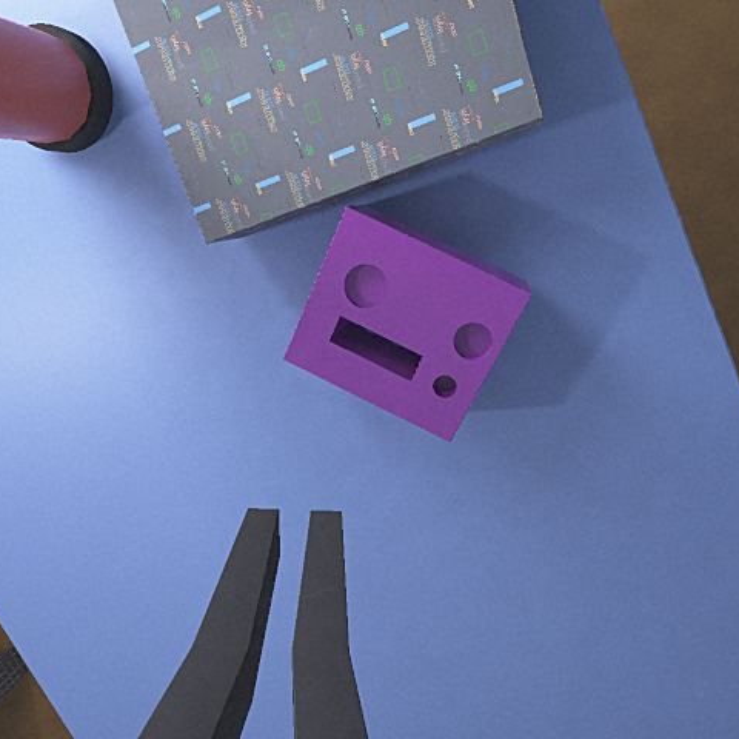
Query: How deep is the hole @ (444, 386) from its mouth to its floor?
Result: 1.5 cm
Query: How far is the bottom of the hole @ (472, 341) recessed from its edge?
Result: 0.7 cm
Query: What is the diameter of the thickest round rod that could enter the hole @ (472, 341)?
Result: 2.6 cm
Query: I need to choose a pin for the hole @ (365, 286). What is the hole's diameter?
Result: 3.0 cm
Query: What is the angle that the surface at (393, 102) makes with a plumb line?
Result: 90 degrees
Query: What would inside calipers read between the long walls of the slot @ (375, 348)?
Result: 2.0 cm
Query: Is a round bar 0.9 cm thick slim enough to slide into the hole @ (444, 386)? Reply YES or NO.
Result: YES
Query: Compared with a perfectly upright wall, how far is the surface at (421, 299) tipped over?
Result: 90 degrees
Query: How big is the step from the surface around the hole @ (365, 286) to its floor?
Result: 0.7 cm
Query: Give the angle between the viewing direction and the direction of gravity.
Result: 19 degrees
